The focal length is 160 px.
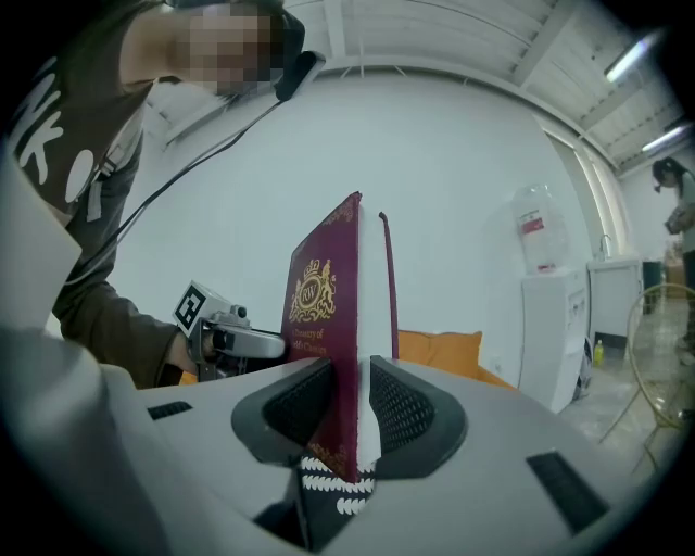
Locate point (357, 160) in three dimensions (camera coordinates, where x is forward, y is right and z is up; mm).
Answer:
(798, 51, 650)

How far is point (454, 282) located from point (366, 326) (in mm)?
787

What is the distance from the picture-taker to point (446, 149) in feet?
2.470

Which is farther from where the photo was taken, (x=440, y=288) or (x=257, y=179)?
(x=257, y=179)

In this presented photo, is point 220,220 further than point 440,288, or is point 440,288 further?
point 220,220

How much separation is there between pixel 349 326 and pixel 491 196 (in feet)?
3.747

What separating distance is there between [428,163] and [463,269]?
617 millimetres

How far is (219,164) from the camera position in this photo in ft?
2.937

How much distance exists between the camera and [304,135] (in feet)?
2.749

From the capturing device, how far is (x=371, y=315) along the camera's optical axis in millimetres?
112

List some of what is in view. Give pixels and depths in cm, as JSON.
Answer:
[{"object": "book", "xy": [326, 316], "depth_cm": 12.1}]

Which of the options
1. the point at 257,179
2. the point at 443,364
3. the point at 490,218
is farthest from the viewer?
the point at 257,179

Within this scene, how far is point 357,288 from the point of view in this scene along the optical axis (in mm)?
112

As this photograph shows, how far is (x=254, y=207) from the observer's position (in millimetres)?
832

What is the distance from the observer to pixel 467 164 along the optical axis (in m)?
0.737

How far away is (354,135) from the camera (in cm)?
80.8

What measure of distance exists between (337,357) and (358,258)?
0.235 ft

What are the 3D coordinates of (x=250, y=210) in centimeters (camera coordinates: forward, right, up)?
(83.4, -57.3, 39.1)
